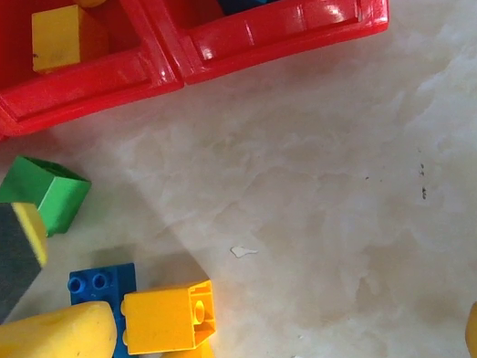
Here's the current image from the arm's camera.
Question: As the camera sees it, on which side, left or right, is the yellow brick seen at x=168, y=318 free to be touched without a sideways swipe also catching the green cube seen at x=45, y=184?
Answer: right

Question: Reading the image from its top edge downward, does the yellow brick seen at x=168, y=318 come before the green cube seen at x=45, y=184?
Answer: no

Question: If the green cube seen at x=45, y=184 were moved slightly rightward in the frame, would it get farther from the yellow brick seen at x=168, y=318 in the image?
Answer: no

